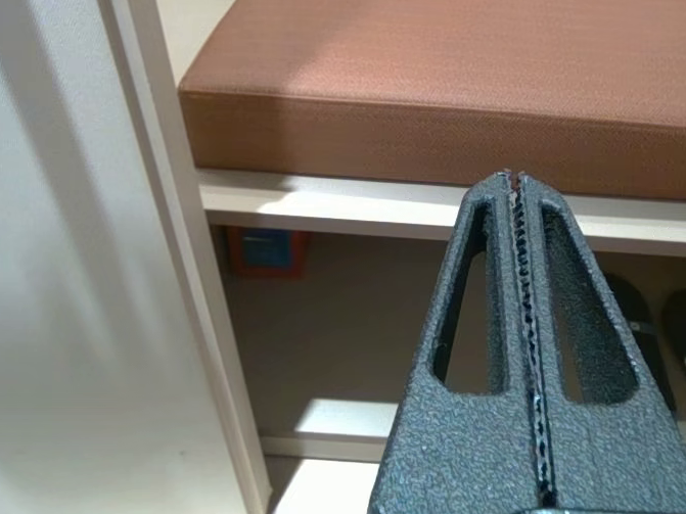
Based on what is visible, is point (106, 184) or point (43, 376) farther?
point (43, 376)

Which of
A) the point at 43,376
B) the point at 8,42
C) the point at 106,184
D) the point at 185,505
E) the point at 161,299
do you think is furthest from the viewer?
the point at 185,505

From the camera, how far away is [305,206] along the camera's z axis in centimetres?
61.7

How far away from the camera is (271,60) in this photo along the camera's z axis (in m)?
0.621

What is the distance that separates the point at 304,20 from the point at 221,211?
8.55 inches

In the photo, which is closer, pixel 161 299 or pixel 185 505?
pixel 161 299

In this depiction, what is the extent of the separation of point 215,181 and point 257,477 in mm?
350

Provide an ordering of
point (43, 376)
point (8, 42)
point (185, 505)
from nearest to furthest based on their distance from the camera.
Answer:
point (8, 42) → point (43, 376) → point (185, 505)

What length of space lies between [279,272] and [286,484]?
31.6 cm

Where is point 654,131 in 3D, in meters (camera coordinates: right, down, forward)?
(0.274, -0.110, 0.544)

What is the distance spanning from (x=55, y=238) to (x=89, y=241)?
0.024 meters

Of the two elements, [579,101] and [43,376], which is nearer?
[579,101]

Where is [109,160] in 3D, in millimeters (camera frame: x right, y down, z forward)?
(-156, -65, 475)

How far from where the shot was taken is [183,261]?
1.782 feet

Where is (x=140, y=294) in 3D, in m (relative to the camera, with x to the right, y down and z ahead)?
(-0.160, 0.030, 0.563)

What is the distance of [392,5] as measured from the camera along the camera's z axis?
2.309 ft

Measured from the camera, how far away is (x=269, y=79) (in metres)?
0.599

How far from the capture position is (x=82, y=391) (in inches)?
26.11

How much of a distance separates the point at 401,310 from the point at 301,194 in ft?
1.314

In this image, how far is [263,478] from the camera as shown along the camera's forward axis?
2.681 feet

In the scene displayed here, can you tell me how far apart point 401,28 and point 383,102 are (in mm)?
130

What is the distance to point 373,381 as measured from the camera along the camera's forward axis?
35.55 inches

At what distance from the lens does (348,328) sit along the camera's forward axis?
969 millimetres
